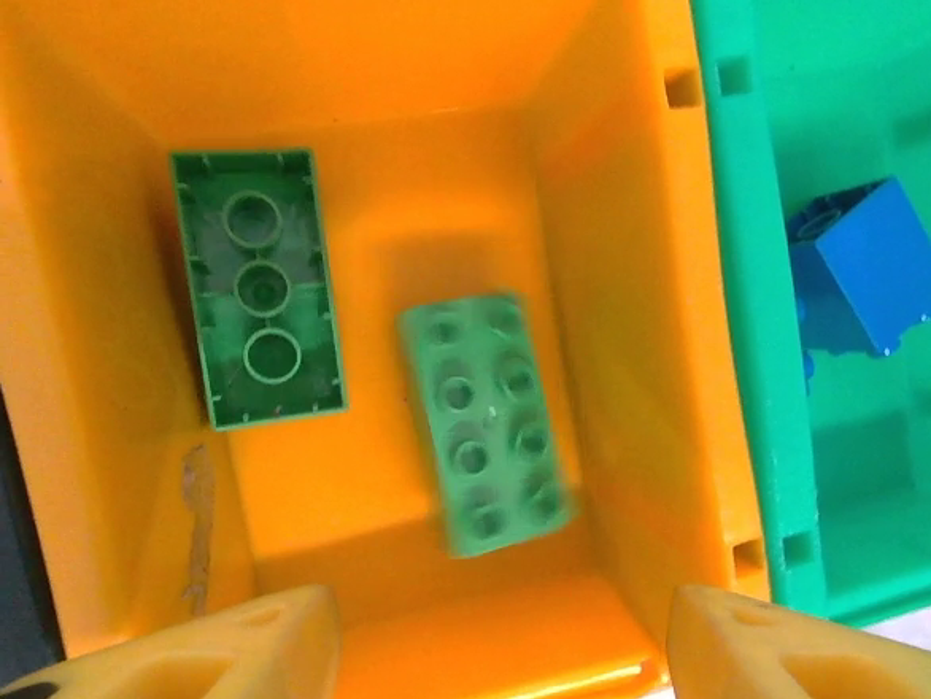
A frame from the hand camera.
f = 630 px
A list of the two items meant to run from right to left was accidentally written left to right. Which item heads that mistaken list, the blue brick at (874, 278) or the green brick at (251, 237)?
the green brick
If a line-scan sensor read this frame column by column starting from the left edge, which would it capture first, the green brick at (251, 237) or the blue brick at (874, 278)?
the green brick
